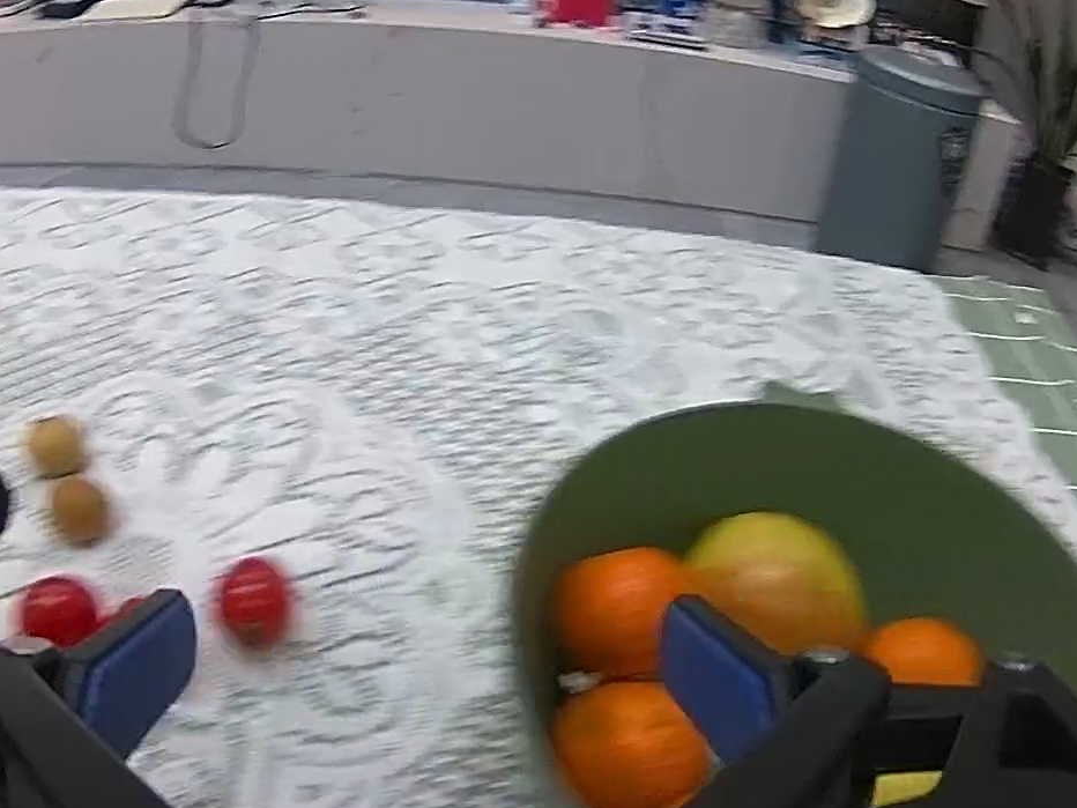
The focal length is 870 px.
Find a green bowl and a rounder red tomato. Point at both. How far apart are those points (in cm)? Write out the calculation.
Green bowl: pixel (934, 536), depth ≈ 26.2 cm
Rounder red tomato: pixel (253, 593), depth ≈ 27.8 cm
Offset in the image plane ≈ 23.4 cm
Depth offset = 27.8 - 26.2 = 1.6 cm
Straight-line distance = √(offset in the image plane² + depth offset²) = √(23.4² + 1.6²) = 23.5 cm
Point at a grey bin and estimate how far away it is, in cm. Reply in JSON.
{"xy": [907, 130], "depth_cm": 121.4}
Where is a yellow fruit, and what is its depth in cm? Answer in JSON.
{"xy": [773, 572], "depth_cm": 24.8}
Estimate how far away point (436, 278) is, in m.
0.499
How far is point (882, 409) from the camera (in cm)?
41.5
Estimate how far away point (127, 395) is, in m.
0.400
